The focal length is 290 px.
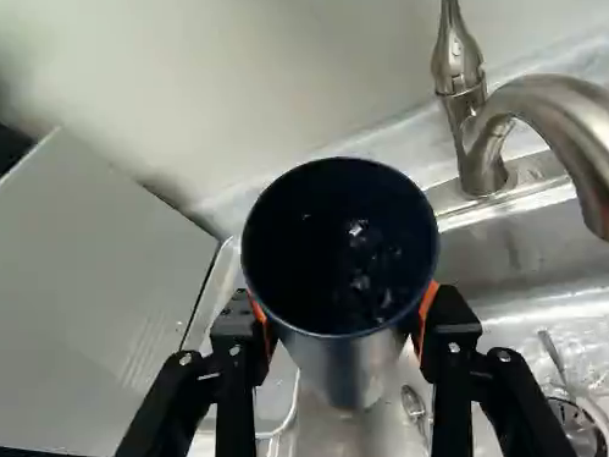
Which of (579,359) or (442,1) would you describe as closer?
(442,1)

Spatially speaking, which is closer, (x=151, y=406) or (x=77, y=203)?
(x=151, y=406)

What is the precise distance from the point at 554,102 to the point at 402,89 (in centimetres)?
27.5

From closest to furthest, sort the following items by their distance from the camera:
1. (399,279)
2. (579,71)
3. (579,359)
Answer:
(399,279)
(579,71)
(579,359)

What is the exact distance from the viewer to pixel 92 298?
1.322 feet

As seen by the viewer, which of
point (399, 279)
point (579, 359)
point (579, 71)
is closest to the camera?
point (399, 279)

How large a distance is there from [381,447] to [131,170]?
0.62m

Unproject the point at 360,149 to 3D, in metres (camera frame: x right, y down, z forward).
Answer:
(0.086, -0.121, 0.439)

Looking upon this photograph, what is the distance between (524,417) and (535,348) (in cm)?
40.8

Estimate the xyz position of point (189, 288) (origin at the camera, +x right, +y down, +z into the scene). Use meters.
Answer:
(-0.189, 0.101, 0.520)

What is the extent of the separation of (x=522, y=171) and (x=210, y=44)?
42.3 centimetres

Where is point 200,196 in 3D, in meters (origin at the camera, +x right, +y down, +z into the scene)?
(-0.201, -0.064, 0.603)

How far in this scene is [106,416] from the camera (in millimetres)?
379

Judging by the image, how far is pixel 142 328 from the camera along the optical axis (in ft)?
1.45

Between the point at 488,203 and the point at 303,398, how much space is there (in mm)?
334

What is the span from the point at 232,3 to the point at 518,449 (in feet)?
1.45

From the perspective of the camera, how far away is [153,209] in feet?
1.66

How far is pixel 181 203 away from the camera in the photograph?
2.057ft

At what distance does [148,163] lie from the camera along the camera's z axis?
0.55 m

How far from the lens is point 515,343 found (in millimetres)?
401

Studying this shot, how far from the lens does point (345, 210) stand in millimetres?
147

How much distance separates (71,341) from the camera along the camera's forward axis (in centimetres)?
37.4

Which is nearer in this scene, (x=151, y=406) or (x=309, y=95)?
(x=151, y=406)
